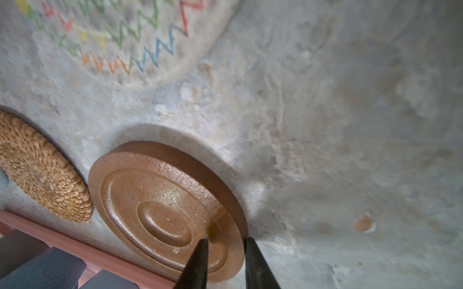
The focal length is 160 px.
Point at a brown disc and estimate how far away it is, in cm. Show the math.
Pixel: (164, 203)
Edge pixels: (115, 149), (232, 276)
Span in the image = sqrt((232 - 115)**2 + (276 - 149)**2) = 173 px
Real span ~ 9.9 cm
Depth = focal length * real span / span in the image = 160 * 9.9 / 173 = 9.2 cm
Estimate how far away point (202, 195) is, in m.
0.08
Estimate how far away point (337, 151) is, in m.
0.06
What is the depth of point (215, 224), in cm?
8.5
